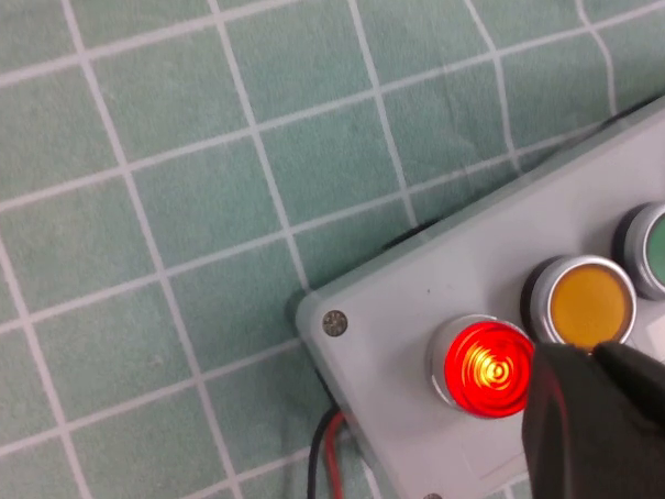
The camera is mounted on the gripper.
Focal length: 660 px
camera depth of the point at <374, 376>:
0.18 m
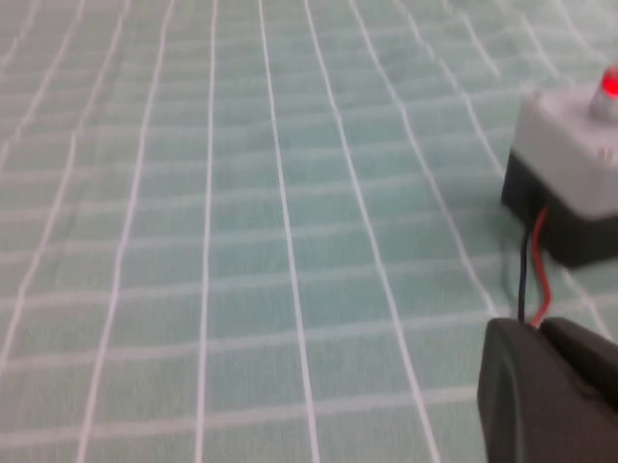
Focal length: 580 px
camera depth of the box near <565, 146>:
0.29 m
